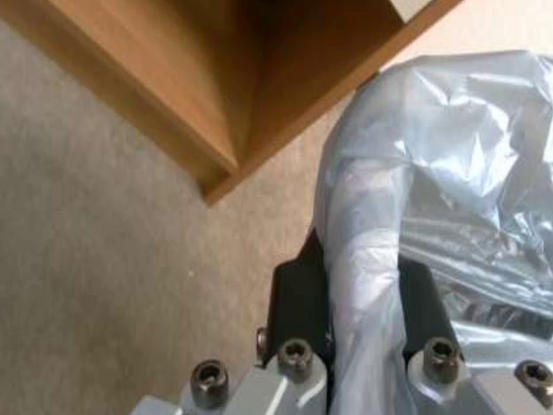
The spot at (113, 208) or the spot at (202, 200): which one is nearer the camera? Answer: The spot at (113, 208).
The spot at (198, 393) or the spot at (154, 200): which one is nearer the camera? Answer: The spot at (198, 393).
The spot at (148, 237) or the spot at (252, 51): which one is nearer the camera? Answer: The spot at (148, 237).
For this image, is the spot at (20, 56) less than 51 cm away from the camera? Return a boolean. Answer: True
